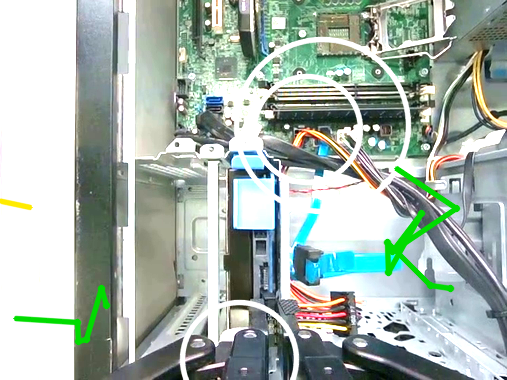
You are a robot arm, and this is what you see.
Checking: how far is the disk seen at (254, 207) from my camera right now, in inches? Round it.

Approximately 6 in.

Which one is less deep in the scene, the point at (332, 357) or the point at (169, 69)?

The point at (332, 357).

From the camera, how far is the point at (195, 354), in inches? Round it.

Approximately 4 in.

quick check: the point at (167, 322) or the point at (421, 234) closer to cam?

The point at (167, 322).

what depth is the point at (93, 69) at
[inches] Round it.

Approximately 6 in.

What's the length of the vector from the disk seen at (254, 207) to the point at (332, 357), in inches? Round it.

Approximately 3 in.

